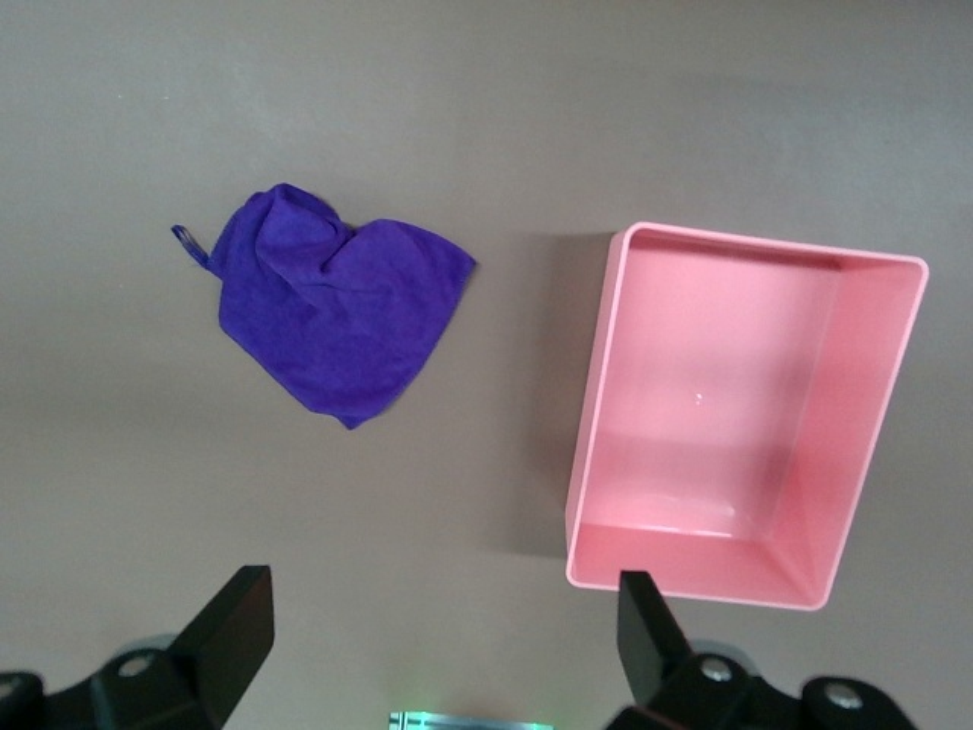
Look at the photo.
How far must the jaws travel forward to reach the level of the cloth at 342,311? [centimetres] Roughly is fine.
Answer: Around 41cm forward.
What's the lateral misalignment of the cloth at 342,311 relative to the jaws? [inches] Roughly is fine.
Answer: Roughly 5in left for the cloth at 342,311.
